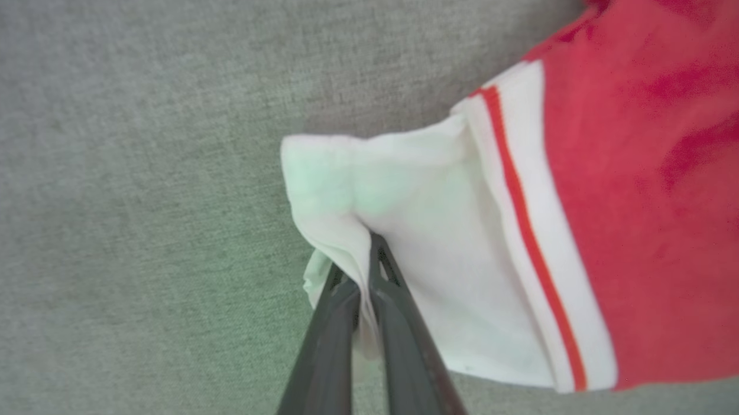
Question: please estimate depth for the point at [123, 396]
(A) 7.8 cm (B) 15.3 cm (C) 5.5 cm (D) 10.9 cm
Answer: D

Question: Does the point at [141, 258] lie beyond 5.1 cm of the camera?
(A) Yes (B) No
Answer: A

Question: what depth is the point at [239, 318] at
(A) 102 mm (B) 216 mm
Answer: A

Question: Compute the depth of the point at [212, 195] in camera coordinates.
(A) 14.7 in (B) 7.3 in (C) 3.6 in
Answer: C

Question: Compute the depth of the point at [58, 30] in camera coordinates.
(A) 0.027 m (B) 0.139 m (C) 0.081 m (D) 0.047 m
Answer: C

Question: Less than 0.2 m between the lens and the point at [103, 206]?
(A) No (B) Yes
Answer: B

